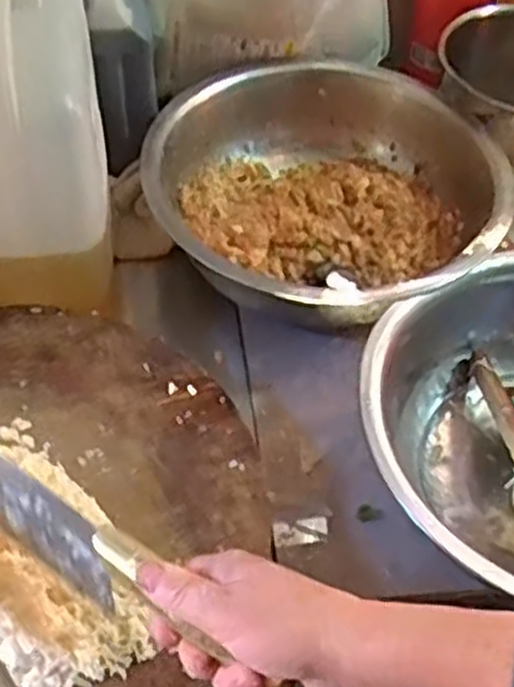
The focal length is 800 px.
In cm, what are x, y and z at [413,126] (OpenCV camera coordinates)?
(16.4, -22.6, 88.1)

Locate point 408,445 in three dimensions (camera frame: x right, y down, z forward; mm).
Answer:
(130, 88, 691)

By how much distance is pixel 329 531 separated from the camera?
633 mm

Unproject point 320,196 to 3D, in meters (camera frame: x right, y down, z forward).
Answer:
(0.065, -0.148, 0.840)

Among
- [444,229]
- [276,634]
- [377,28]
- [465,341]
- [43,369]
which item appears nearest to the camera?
[276,634]

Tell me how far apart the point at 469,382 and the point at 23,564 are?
1.431 ft

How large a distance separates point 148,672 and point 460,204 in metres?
0.57

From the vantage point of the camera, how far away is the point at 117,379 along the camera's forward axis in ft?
2.19

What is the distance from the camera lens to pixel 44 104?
59.6 centimetres

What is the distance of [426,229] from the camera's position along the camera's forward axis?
33.35 inches

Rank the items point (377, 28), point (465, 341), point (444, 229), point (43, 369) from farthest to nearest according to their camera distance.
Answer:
point (377, 28)
point (444, 229)
point (465, 341)
point (43, 369)

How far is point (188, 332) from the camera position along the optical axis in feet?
2.85

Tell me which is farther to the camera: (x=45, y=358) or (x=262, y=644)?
(x=45, y=358)

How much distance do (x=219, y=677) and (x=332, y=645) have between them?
0.224 ft

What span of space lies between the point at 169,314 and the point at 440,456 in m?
0.34

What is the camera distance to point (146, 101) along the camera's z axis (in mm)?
841

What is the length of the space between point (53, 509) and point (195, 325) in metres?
0.44

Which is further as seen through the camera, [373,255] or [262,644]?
[373,255]

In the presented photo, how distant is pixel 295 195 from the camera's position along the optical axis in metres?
0.84

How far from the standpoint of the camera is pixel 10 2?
2.009ft

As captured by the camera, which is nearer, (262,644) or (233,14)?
(262,644)

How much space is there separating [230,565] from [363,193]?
0.55 metres

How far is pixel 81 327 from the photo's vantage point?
0.71m
